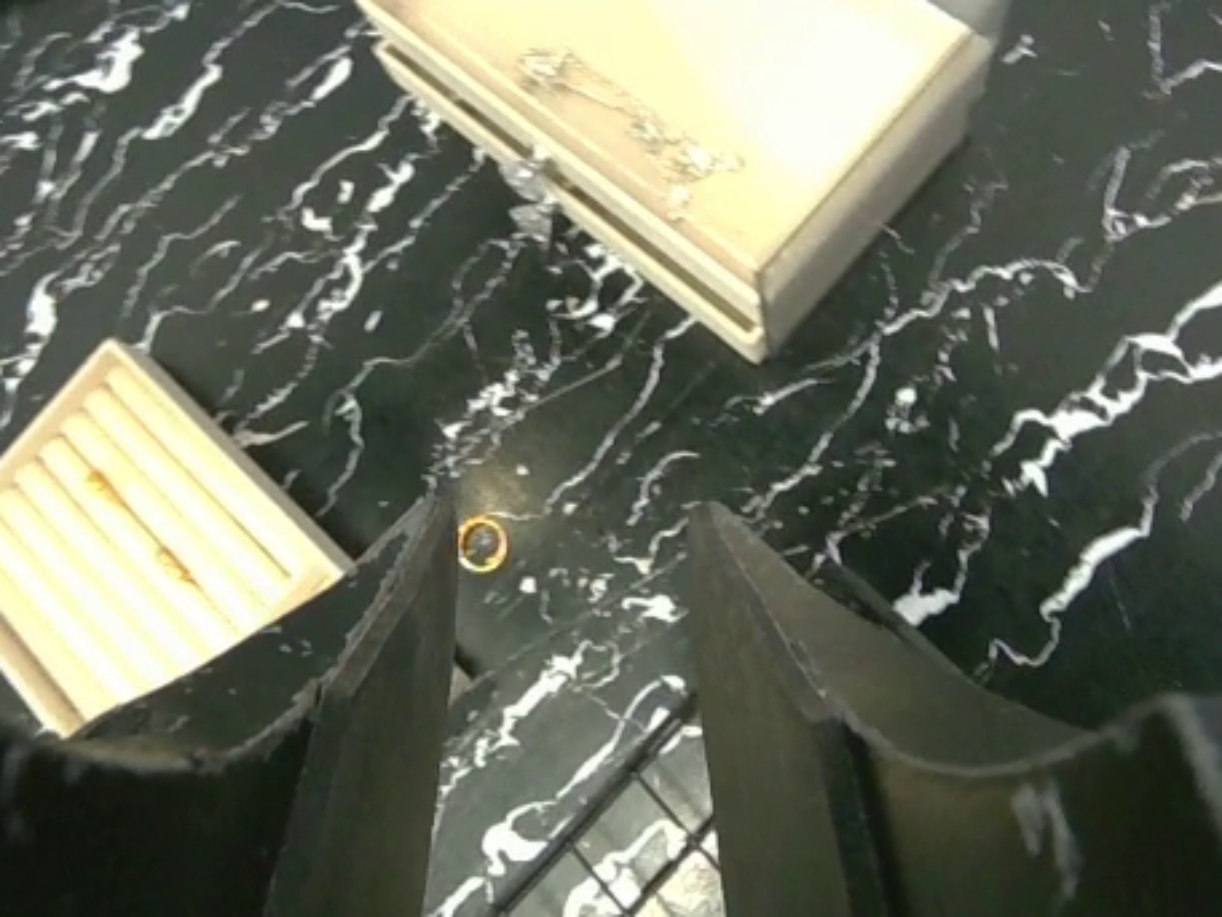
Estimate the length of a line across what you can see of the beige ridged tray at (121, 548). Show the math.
Actual span ≈ 14.0 cm
Edges: (6, 676), (235, 446)
Apparent span = √((235 − 6)² + (676 − 446)²) = 325 px
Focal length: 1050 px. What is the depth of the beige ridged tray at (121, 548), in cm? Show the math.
Depth = focal length × actual span ÷ apparent span = 1050 × 14.0 ÷ 325 = 45.2 cm
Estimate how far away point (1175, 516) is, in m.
0.394
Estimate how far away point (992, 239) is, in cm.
43.5
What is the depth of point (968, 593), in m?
0.402
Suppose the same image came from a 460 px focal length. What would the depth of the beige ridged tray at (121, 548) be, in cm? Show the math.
Depth = focal length × actual span ÷ apparent span = 460 × 14.0 ÷ 325 = 19.8 cm
